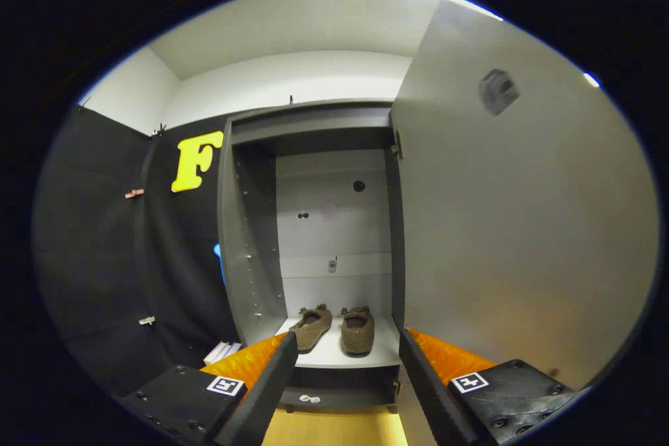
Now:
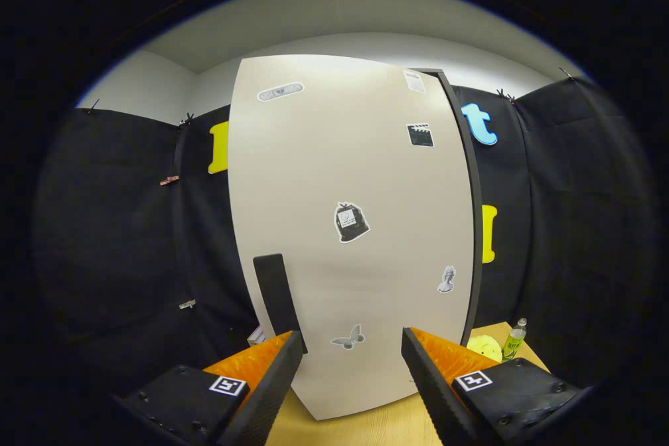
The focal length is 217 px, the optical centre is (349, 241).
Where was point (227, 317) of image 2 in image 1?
[186, 335]
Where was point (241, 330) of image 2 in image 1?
[200, 349]
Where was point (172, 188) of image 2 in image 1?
[136, 202]
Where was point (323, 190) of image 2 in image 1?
moved
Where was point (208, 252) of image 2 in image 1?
[166, 270]
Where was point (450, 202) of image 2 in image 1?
moved
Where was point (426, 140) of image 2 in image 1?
moved
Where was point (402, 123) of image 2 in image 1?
moved
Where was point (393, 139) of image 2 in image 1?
moved
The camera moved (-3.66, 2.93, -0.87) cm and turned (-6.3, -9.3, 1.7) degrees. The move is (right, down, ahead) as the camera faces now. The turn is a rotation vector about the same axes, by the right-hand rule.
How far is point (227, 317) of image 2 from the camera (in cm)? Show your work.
In image 1: (186, 335)
Lens distortion: too large to triangulate
Depth by eye ≈ 93.6 cm
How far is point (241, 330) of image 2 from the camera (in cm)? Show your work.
In image 1: (200, 349)
Lens distortion: too large to triangulate
Depth by eye ≈ 96.0 cm
